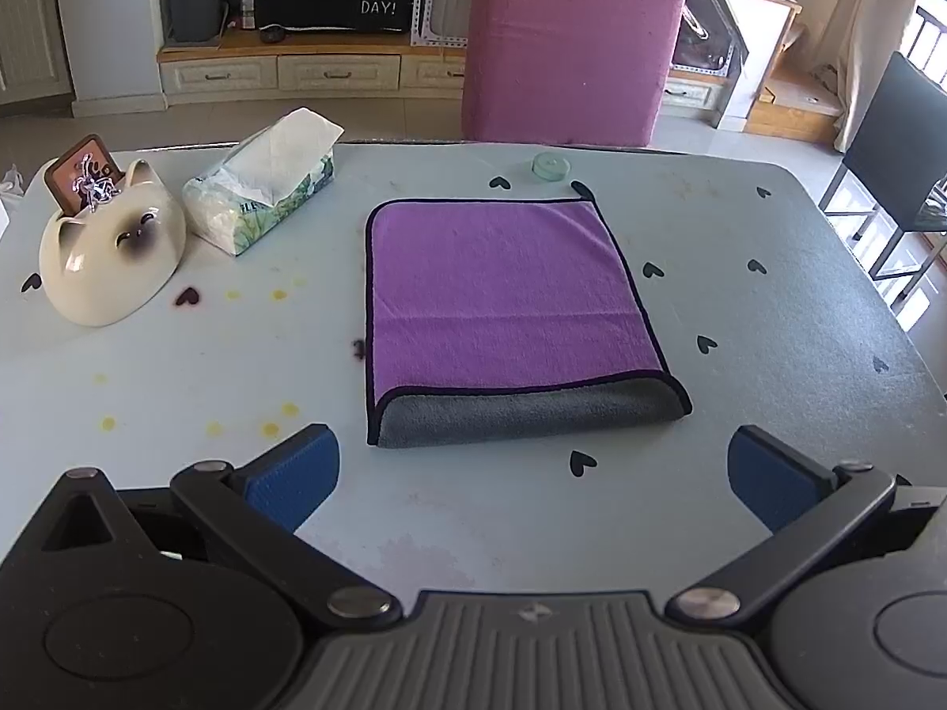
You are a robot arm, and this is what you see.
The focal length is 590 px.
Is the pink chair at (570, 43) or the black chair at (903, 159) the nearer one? Of the pink chair at (570, 43) and the black chair at (903, 159), nearest the camera position is the black chair.
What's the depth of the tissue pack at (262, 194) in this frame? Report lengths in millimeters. The tissue pack at (262, 194) sits 575 millimeters from the camera.
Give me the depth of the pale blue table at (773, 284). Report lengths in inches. In camera coordinates, the pale blue table at (773, 284) has a depth of 28.3 inches.
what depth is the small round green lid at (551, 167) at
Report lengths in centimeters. Seen from the camera, the small round green lid at (551, 167) lies at a depth of 78.1 centimeters.
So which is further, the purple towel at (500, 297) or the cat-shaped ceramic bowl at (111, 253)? Seen from the camera, of the purple towel at (500, 297) and the cat-shaped ceramic bowl at (111, 253) the further one is the purple towel.
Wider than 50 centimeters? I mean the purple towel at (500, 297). no
